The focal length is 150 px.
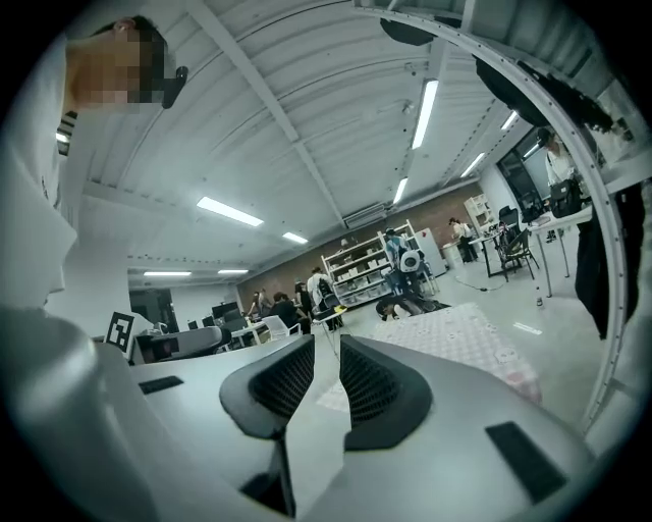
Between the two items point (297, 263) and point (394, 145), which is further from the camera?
point (297, 263)

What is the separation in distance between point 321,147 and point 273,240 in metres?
2.988

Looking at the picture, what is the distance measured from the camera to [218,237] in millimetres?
3005

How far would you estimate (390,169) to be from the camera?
2.984 metres

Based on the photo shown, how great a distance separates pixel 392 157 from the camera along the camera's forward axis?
2.594 meters

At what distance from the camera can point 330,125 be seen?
64.09 inches

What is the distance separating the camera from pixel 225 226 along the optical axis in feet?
9.203

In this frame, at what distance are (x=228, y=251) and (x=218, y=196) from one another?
7.276 ft

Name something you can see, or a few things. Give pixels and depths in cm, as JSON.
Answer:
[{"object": "tablecloth", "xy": [459, 337], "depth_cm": 46.6}]

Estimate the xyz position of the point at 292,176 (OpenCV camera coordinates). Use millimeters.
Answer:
(-562, -1419, 2319)

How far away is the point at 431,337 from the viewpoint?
1.898 ft

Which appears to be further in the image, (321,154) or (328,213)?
(328,213)

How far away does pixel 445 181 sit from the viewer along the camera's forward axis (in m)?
3.829

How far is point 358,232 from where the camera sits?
488.8 centimetres

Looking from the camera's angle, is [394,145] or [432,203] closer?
[394,145]

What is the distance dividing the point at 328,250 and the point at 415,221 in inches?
114.10

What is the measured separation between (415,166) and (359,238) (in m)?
2.586

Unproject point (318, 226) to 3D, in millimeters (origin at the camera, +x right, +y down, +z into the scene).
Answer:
(-267, -1111, 4661)
